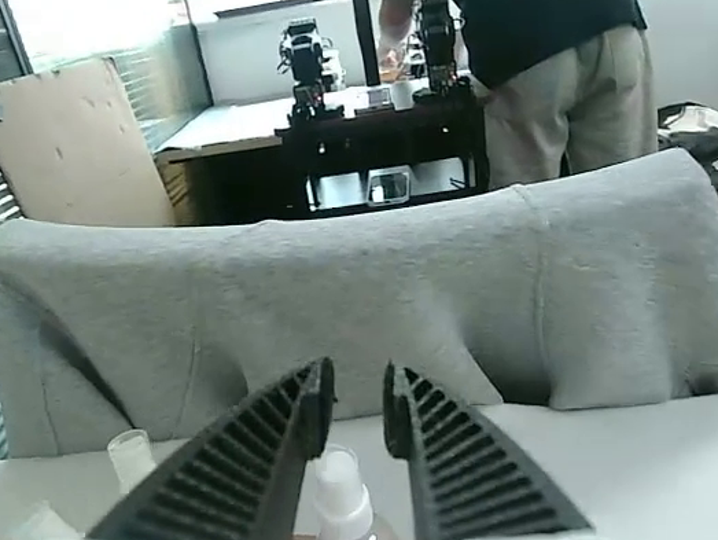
Query: the depth at pixel (346,440), in centimeters? Answer in a sentence.
Result: Pixel (346,440) sits about 48.5 centimetres away.
Query: Range to the grey cushion @ (383,301), in centimeters? Tell me briefly.
Result: 41.4 centimetres.
Query: Is it the case that pixel (214,57) is closer to the camera than pixel (691,263)?
Result: No.
